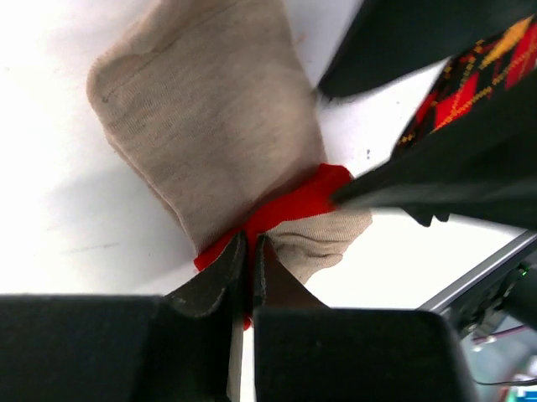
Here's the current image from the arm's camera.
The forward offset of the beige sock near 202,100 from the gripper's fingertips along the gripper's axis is 28 millimeters.
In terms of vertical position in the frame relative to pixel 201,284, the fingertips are further up.
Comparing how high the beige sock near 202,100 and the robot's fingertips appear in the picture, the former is higher.
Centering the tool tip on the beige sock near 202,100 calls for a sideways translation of 19 millimeters to the left.
